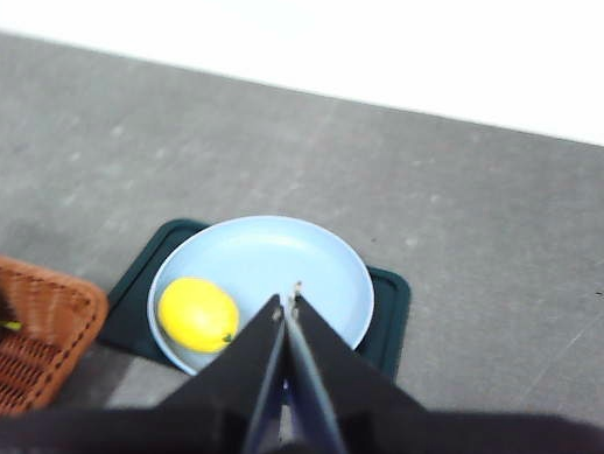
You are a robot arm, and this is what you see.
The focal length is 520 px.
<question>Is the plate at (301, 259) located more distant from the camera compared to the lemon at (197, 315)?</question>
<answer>yes</answer>
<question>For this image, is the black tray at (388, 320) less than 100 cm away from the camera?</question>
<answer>yes</answer>
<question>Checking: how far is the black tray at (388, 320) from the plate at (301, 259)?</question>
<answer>10.3 cm</answer>
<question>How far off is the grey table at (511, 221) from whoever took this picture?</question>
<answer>60.7 cm</answer>
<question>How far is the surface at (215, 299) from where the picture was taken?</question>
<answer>42.6 cm</answer>
